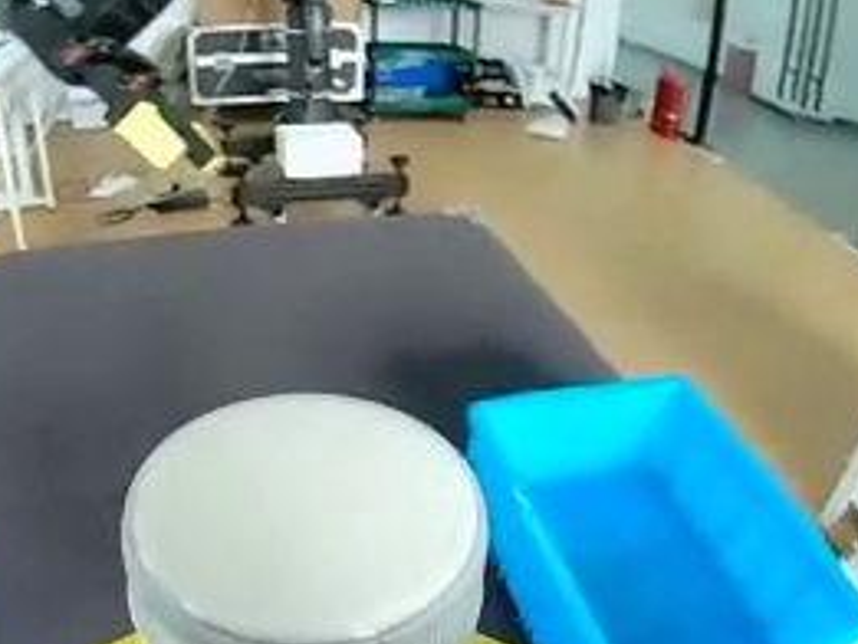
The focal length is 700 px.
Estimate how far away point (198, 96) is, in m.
3.56
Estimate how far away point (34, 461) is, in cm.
46.4
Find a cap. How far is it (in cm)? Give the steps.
Position in the image: (304, 530)
Endpoints: (126, 573), (481, 573)
Span in pixels = 481 - 126 = 355 px
Real span ≈ 4.1 cm
Distance = focal length · real span / span in pixels = 700 · 4.1 / 355 = 8.1 cm
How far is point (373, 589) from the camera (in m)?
0.07
